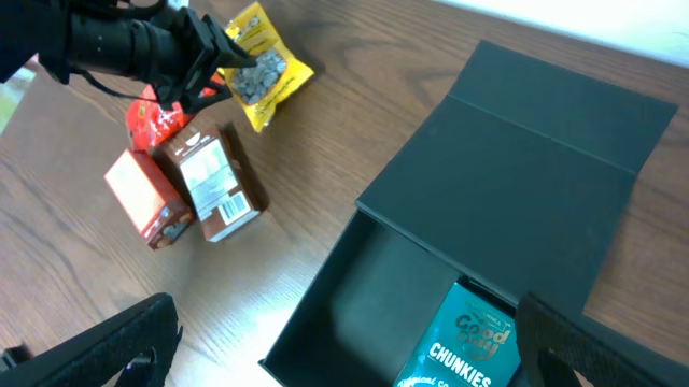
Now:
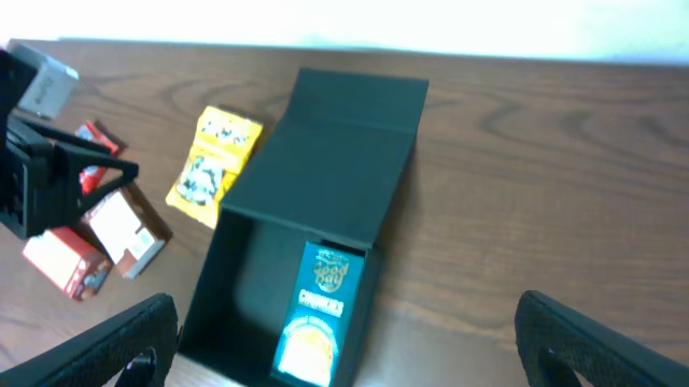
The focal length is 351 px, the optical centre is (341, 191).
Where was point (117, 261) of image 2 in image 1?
[203, 219]
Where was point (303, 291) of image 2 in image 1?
[437, 345]
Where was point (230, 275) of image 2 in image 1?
[336, 283]
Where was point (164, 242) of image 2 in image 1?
[258, 212]
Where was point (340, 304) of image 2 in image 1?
[486, 380]
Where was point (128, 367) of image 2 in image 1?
on the gripper
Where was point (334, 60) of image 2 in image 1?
[532, 41]
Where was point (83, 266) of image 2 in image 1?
[166, 213]
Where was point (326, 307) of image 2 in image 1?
[465, 377]
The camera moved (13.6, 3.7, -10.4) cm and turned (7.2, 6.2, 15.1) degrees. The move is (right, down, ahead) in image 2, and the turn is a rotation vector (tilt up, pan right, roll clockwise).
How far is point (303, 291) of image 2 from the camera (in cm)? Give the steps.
In image 1: (437, 345)
Lens distortion: small
With the camera's turn undone = (437, 345) rotated by (-7.2, -6.2, -15.1) degrees = (445, 368)
Parallax in x = 445 - 303 = 142 px
Pixels from centre = 445 - 341 = 104 px
Depth = (focal length * move right - pixels from centre * move ahead) / parallax = (351 * 13.6 - 104 * (-10.4)) / 142 = (4773.6 - (-1081.6)) / 142 = 5855.2 / 142 = 41.2 cm
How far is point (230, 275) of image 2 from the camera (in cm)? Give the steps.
In image 1: (336, 283)
Lens distortion: small
With the camera's turn undone = (336, 283) rotated by (-7.2, -6.2, -15.1) degrees = (329, 335)
Parallax in x = 329 - 230 = 99 px
Pixels from centre = 329 - 341 = -12 px
Depth = (focal length * move right - pixels from centre * move ahead) / parallax = (351 * 13.6 - (-12) * (-10.4)) / 99 = (4773.6 - 124.8) / 99 = 4648.8 / 99 = 47.0 cm
